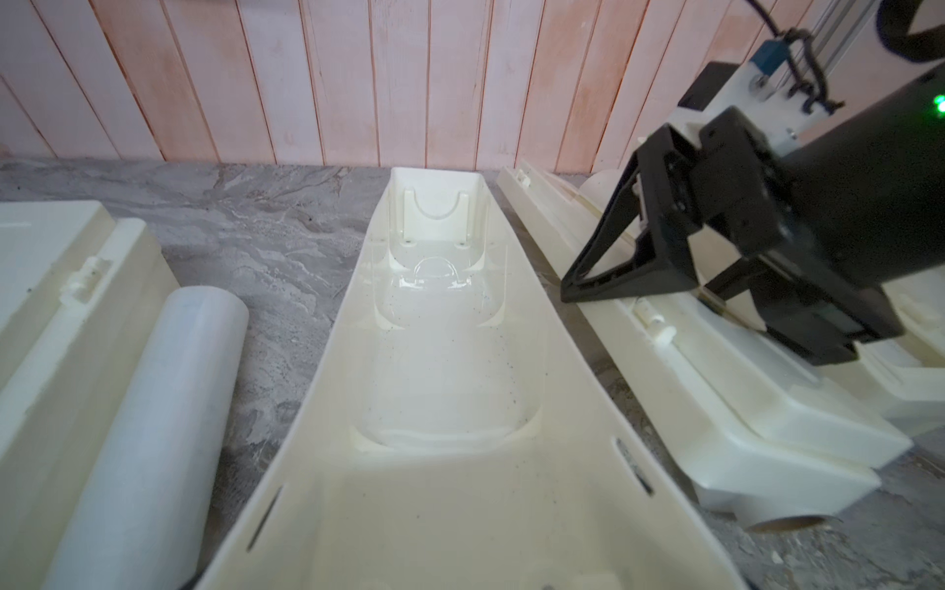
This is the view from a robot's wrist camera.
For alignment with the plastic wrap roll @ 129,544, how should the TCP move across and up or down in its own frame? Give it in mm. left by 134 mm and down by 52 mm
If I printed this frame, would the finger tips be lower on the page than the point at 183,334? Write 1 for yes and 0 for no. 1
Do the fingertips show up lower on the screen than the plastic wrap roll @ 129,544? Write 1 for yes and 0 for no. 0
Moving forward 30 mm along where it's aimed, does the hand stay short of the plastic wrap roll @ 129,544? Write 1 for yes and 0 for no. 0
